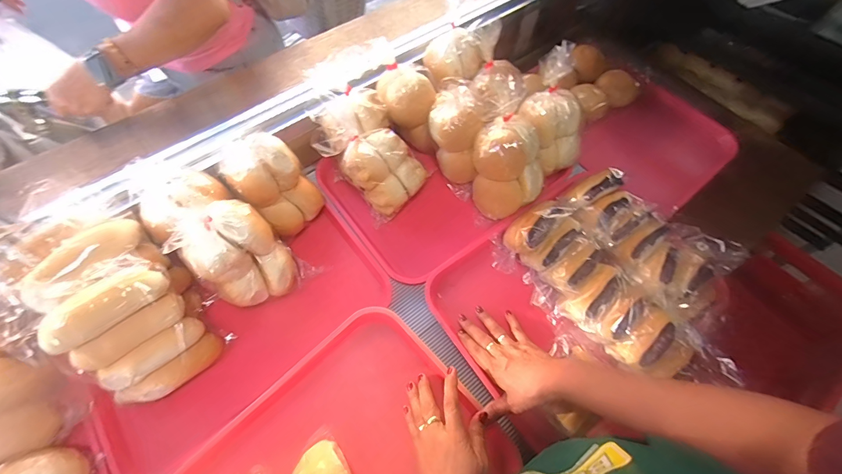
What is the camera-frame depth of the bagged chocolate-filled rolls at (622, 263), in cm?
55.3
